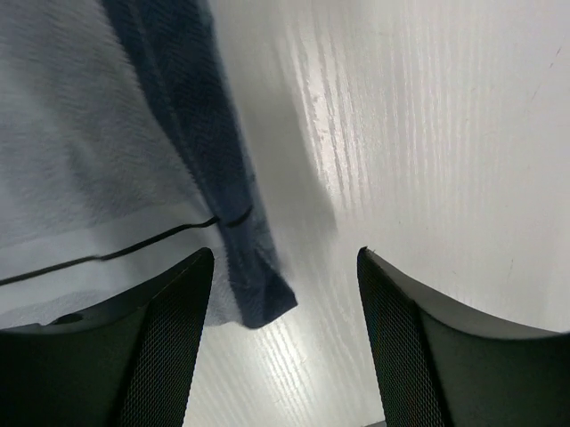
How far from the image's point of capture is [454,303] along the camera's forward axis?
9.1cm

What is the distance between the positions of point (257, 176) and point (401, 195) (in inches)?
2.61

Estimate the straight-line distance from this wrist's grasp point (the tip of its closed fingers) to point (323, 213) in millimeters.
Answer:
26

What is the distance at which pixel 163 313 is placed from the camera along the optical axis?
92 millimetres

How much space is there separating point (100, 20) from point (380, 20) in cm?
9.8

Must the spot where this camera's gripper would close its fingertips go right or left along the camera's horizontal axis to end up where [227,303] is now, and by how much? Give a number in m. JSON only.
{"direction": "left", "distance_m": 0.028}

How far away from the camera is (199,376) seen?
18.7 centimetres

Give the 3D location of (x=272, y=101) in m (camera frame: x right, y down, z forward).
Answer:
(-0.006, -0.044, 0.135)

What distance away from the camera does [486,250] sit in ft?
0.59

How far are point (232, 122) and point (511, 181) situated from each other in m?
0.13

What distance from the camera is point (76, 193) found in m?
0.13

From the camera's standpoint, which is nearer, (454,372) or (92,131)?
(454,372)

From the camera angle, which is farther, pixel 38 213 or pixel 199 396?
pixel 199 396

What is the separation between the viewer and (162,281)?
10.5 cm

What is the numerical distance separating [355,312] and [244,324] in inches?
2.27

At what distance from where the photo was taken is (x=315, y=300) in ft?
0.57

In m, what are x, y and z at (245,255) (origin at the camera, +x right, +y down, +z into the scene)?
(-0.020, 0.018, 0.156)

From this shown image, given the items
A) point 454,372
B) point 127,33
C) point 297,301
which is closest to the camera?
point 454,372

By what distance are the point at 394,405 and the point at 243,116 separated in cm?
11.1

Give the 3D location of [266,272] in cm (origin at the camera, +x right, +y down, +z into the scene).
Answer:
(-1.1, 2.7, 16.4)

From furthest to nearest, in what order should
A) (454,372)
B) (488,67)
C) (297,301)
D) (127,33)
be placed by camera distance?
1. (297,301)
2. (488,67)
3. (127,33)
4. (454,372)

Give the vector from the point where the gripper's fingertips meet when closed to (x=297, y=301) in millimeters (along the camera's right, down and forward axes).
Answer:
(6, 26, 26)

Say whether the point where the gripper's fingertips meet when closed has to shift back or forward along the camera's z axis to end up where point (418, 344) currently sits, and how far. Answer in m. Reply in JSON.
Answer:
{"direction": "back", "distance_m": 0.067}

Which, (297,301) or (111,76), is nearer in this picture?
(111,76)

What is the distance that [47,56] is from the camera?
115 mm

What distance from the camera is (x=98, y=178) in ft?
0.43

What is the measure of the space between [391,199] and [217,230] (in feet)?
0.26
